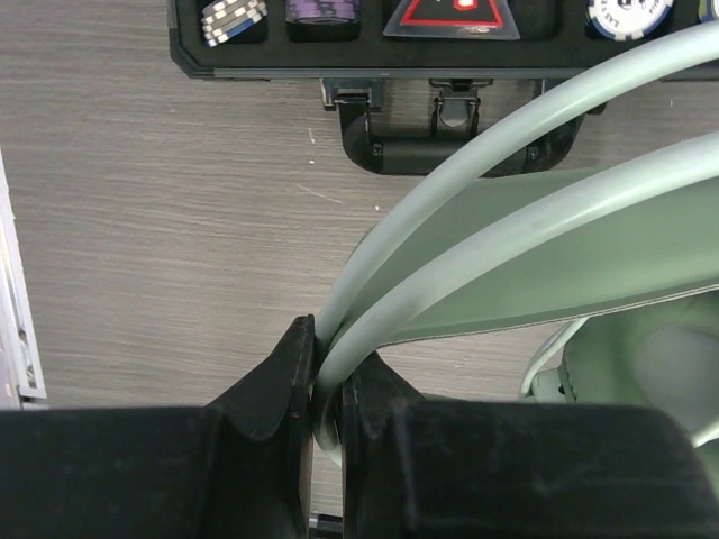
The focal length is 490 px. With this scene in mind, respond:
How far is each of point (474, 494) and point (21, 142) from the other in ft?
1.416

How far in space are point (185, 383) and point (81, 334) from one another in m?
0.100

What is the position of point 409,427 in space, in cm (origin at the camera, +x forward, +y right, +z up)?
(3.6, 0.4, -1.2)

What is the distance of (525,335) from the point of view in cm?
36.4

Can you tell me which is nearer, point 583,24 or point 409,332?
point 409,332

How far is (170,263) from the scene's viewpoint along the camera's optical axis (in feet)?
1.230

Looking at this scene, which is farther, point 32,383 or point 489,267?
point 32,383

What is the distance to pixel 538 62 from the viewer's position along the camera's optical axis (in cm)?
25.9

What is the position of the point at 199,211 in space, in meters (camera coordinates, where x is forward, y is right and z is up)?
(0.358, -0.120, 0.043)

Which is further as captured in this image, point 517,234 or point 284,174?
point 284,174

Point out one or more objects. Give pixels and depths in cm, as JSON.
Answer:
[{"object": "headband", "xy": [554, 213], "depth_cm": 8.3}]

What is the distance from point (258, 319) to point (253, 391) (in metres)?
0.303

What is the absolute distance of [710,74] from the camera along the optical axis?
0.254 meters

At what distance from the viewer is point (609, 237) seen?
0.117m

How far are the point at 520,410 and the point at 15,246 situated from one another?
0.471 meters

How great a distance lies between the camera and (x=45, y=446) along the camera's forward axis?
0.034 metres

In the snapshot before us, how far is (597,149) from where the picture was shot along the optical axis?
1.048 ft

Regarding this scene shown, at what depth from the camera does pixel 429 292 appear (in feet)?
0.299
